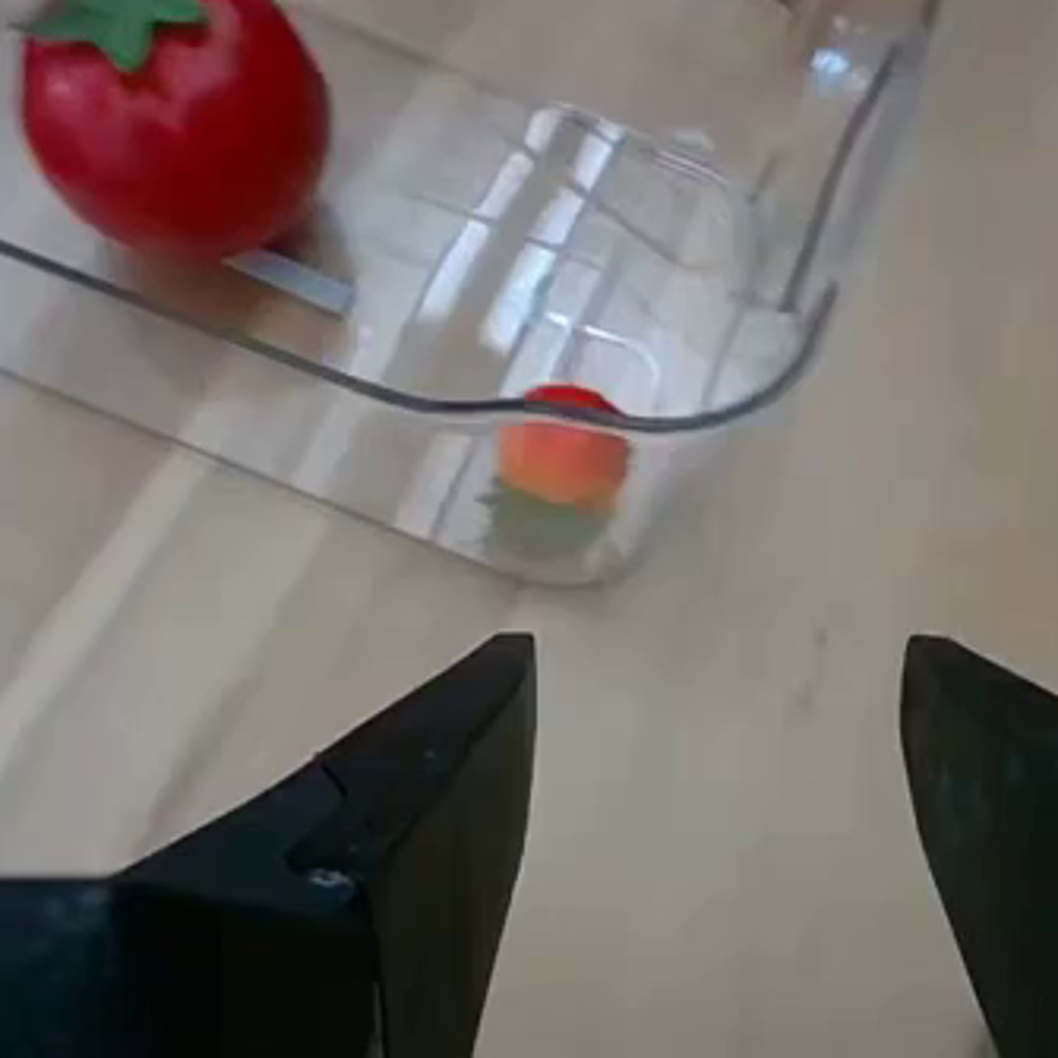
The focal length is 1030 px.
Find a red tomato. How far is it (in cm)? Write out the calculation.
Pixel: (178, 146)
Endpoints: (54, 188), (306, 57)
Size in the image = sqrt((306 - 54)^2 + (188 - 57)^2) = 284 px
Real size ≈ 6.4 cm
Distance from the camera = focal length * real size / size in the image = 1030 * 6.4 / 284 = 23.2 cm
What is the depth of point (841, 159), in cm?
32.9
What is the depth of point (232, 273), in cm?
27.6
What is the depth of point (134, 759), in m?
0.223
